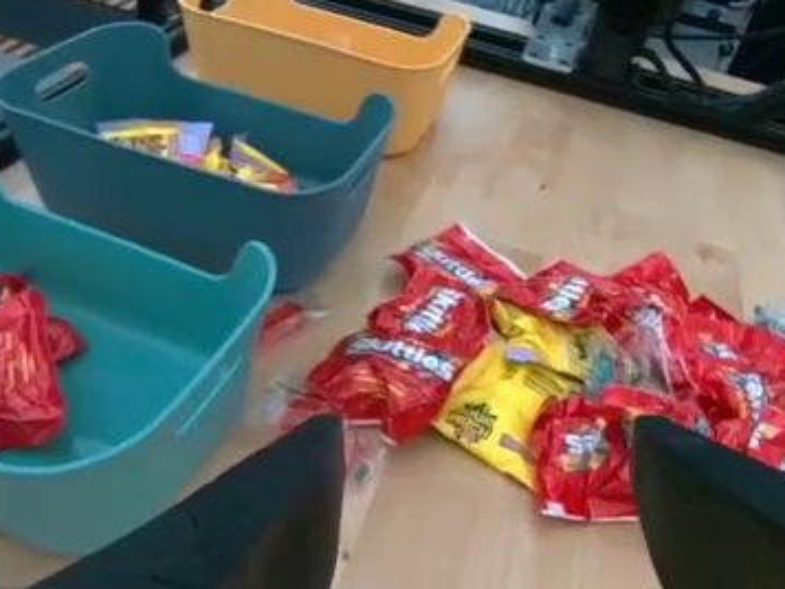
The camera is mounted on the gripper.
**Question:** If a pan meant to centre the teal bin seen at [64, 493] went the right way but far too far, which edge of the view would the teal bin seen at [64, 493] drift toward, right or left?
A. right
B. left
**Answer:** A

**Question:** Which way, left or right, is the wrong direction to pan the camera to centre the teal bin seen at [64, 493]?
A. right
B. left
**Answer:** A

